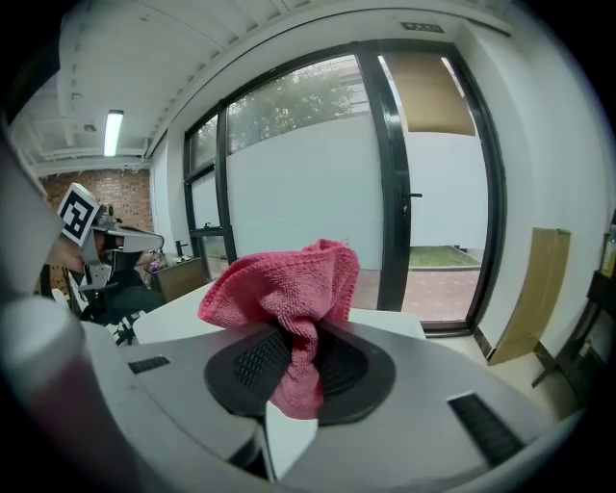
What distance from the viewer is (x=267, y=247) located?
4.588ft

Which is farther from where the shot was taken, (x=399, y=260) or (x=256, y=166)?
(x=256, y=166)

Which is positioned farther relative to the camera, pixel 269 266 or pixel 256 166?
pixel 256 166

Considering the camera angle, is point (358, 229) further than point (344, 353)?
Yes

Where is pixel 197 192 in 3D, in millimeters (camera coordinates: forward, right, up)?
(1690, -1522, 774)

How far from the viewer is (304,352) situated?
0.087 m

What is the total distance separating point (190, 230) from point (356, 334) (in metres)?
2.537

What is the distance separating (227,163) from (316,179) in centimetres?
109.2

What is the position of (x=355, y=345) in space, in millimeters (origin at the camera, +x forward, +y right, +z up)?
(61, 24, -48)

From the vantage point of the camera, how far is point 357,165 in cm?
91.6

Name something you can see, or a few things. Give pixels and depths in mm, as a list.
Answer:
- pink cloth (287, 290): 80 mm

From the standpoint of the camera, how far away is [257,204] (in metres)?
1.330

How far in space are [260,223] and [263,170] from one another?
1.641ft

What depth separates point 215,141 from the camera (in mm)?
1360

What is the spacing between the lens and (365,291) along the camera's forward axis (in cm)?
113.9

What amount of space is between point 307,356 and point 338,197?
106.4 centimetres

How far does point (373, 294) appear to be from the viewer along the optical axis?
1114 millimetres

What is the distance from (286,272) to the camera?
0.263 ft
